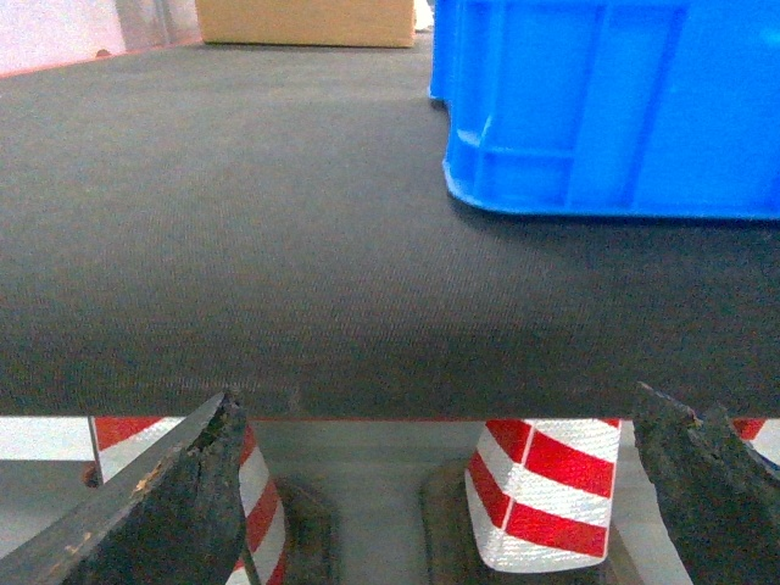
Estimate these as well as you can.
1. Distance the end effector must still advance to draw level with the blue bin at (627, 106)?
The blue bin at (627, 106): 6.1 inches.
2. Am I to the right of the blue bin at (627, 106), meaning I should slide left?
Nope.
